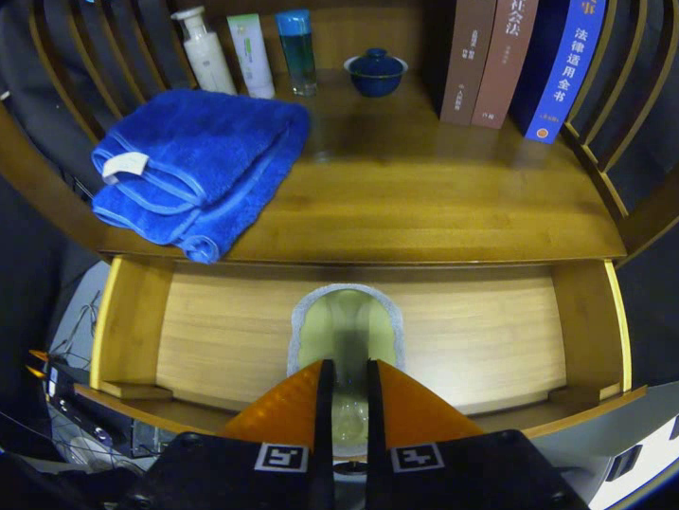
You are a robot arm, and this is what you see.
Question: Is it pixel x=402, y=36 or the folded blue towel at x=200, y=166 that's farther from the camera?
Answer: That's pixel x=402, y=36.

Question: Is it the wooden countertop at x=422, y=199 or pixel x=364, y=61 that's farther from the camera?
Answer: That's pixel x=364, y=61.

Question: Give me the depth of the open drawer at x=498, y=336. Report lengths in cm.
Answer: Maybe 29.7 cm.

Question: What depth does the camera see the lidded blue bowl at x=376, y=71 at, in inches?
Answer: 11.6 in from the camera.

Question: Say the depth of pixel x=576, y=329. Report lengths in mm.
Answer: I'd estimate 259 mm.

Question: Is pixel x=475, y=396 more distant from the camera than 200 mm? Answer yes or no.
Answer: Yes

